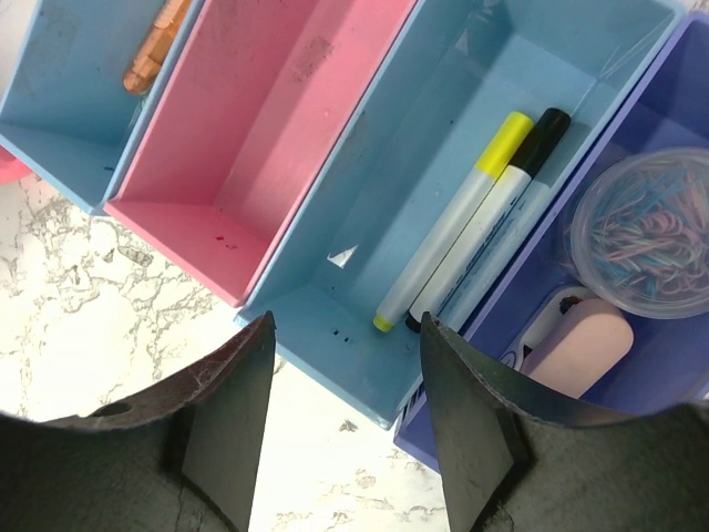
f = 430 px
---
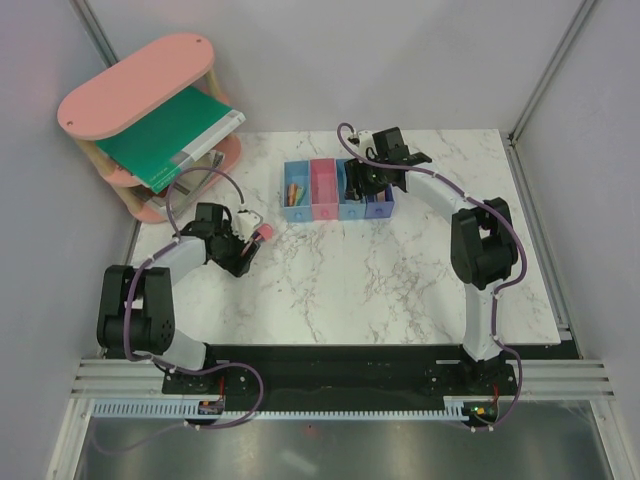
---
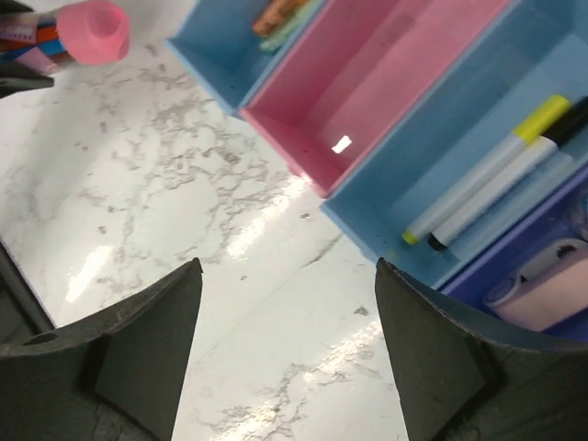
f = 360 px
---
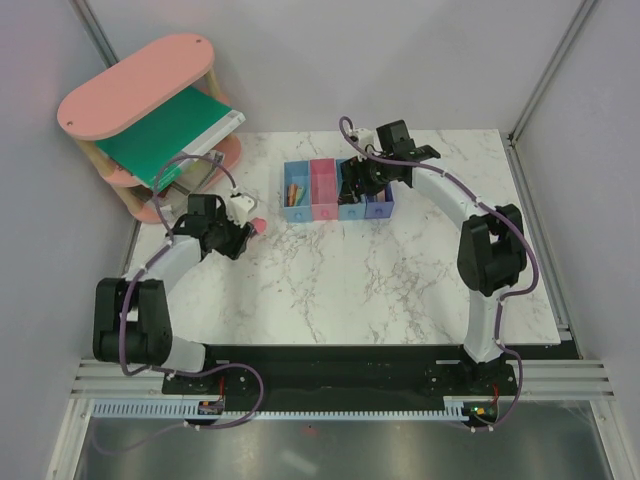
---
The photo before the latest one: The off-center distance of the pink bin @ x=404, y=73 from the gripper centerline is 8.0 cm right.
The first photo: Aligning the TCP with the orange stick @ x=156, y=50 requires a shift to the left.
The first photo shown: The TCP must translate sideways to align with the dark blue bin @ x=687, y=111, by 13.8 cm right.
